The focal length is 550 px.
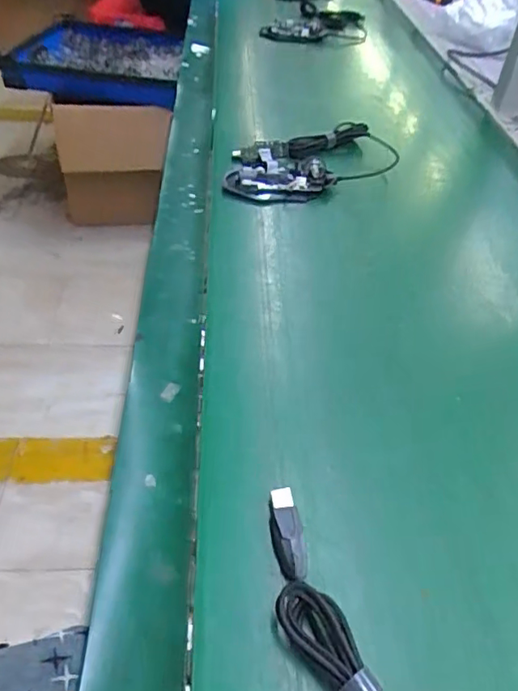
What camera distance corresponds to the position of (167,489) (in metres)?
0.334

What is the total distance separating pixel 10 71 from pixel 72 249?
508 mm

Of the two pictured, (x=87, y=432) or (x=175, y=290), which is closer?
(x=175, y=290)

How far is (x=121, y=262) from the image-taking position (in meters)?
1.667

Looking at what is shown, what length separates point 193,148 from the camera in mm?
653

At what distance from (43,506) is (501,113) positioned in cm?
106.5

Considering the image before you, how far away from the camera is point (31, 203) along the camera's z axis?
1.834 metres

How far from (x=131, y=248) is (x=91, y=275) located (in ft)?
0.488

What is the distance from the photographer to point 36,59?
173.0 cm

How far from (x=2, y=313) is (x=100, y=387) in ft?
1.584

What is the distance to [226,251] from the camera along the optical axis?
51.6 centimetres

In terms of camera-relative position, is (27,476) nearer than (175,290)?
No

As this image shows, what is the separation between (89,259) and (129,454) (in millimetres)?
1448

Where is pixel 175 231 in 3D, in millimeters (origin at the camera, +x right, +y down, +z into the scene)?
(-81, -110, 526)

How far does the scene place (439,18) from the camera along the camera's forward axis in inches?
38.13

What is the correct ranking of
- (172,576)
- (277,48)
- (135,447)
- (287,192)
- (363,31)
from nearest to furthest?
(172,576) → (135,447) → (287,192) → (277,48) → (363,31)

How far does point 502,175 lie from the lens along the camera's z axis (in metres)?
0.708

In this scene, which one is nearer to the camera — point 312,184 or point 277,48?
point 312,184

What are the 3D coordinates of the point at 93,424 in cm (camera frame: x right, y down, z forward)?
(-38.4, 18.3, 126.8)

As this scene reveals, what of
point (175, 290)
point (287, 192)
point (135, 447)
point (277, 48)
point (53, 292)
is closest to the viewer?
point (135, 447)

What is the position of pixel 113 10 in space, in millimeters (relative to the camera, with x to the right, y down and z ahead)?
(-497, -1149, 1870)

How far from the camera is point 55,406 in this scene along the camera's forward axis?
1290 mm

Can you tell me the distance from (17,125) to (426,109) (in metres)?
1.956
